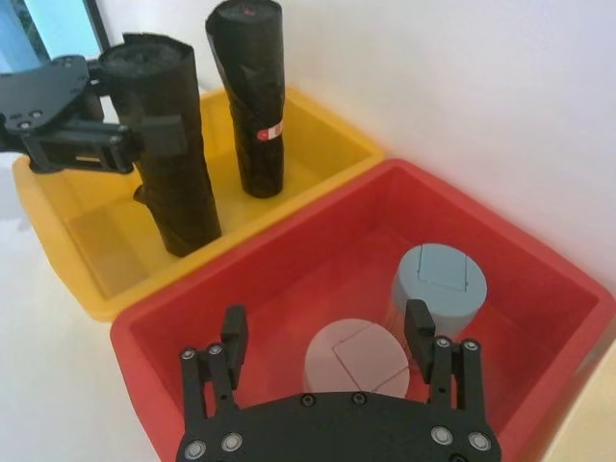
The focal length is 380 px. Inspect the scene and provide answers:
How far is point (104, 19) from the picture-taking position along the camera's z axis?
0.674 meters

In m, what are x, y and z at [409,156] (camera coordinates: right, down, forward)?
(0.081, -0.061, 0.308)

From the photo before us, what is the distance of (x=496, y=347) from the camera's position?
10.15 inches

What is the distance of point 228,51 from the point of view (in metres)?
0.255

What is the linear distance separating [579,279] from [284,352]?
0.190m

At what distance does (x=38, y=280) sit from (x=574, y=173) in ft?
1.250

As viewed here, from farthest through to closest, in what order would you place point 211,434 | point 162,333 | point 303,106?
point 303,106, point 162,333, point 211,434

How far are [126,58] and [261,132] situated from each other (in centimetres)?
11.8

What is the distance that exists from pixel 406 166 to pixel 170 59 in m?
0.180

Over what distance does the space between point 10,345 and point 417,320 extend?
0.893ft

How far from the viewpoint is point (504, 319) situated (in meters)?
0.271

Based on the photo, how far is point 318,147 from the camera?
0.354 metres

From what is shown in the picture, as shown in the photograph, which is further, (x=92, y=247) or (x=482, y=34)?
(x=92, y=247)

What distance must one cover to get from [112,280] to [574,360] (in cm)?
30.6

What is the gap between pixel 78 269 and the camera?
0.218 m

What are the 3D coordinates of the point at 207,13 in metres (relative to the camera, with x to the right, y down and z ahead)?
(-0.116, -0.246, 0.425)

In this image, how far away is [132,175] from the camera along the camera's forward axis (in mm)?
341

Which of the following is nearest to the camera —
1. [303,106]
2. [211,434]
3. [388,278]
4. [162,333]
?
[211,434]

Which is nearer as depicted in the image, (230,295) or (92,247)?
(230,295)

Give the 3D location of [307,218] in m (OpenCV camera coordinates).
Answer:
(-0.002, -0.009, 0.254)

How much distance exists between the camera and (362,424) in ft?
0.334

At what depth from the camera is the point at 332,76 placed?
0.332 meters

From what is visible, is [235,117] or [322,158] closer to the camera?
[235,117]
